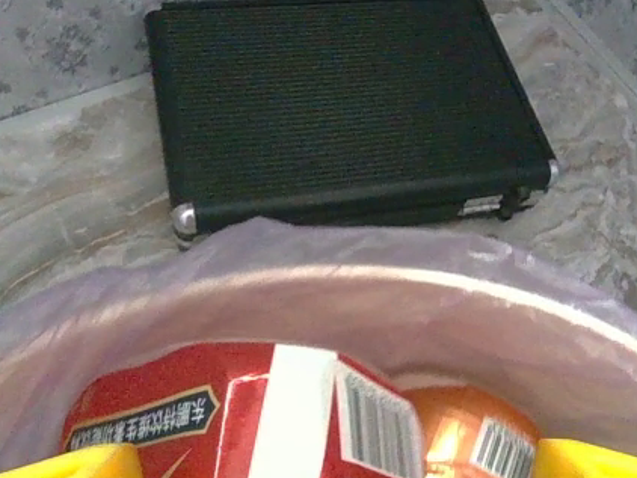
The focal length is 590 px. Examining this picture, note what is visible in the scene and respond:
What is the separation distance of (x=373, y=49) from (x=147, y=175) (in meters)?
0.21

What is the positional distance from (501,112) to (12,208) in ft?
1.27

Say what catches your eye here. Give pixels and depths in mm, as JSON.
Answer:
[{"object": "flat black case", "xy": [349, 103], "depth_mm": 457}]

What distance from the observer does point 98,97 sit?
505 mm

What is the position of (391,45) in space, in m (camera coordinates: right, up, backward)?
(0.060, 0.159, -0.490)

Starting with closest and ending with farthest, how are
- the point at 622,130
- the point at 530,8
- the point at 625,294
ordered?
the point at 625,294 → the point at 622,130 → the point at 530,8

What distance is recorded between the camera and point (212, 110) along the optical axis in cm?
43.5

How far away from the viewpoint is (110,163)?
47.8 cm

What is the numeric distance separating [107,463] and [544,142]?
1.485 feet

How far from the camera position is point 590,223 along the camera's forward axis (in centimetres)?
51.8

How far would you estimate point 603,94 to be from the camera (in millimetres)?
593

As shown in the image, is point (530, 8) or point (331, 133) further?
point (530, 8)

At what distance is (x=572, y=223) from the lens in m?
0.52

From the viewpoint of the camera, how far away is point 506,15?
0.62 meters

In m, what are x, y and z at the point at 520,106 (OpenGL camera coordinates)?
(0.164, 0.108, -0.482)

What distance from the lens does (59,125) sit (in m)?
0.49

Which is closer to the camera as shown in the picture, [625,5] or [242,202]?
[242,202]

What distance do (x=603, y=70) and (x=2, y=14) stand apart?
0.55 m
